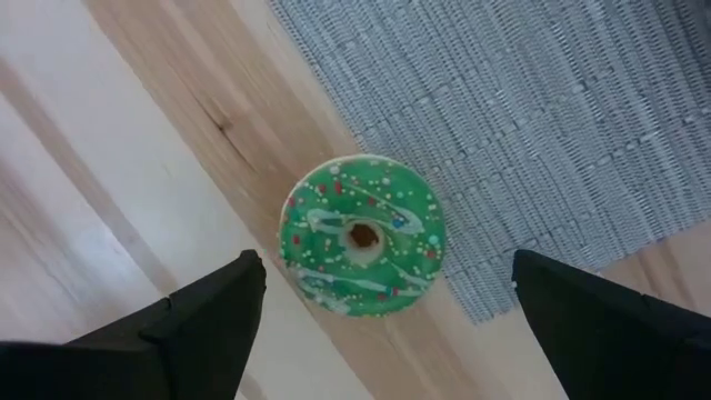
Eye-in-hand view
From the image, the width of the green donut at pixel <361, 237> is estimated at 5 centimeters.
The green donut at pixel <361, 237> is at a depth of 10 centimeters.
